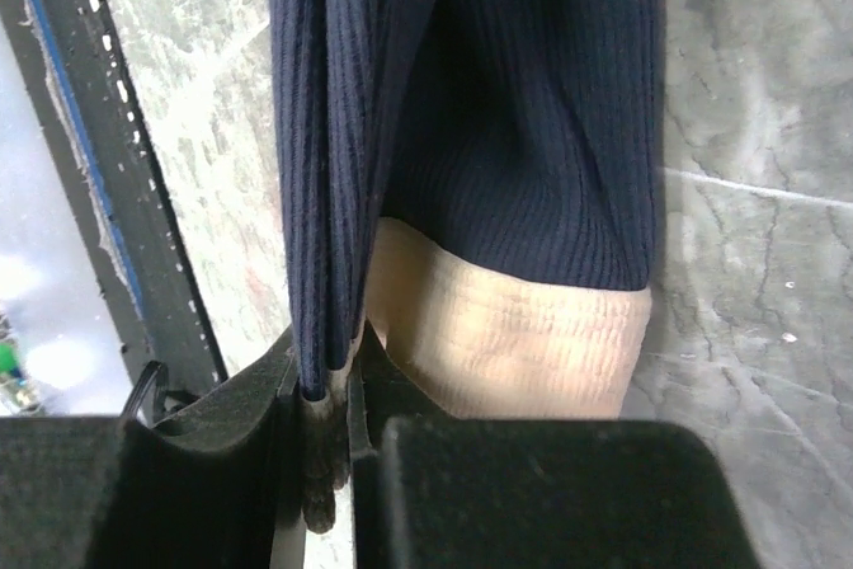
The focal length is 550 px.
Input: Are my finger tips less than 1.3 inches off from the cloth at (469, 70)? Return a boolean.
Output: False
Input: How far do I need to slide sideways to line up with the beige waistband?
Output: Close to 1.7 inches to the right.
